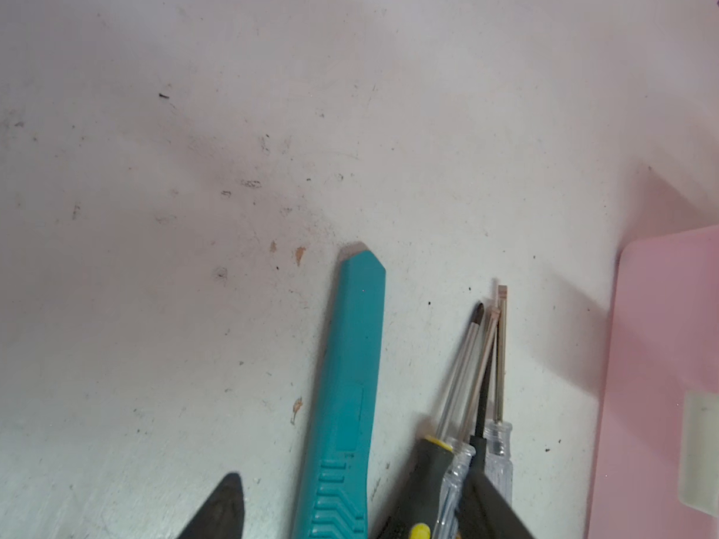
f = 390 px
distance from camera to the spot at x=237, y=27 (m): 0.171
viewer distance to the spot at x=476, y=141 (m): 0.235
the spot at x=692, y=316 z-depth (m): 0.239
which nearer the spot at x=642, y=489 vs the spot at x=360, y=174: spot at x=360, y=174
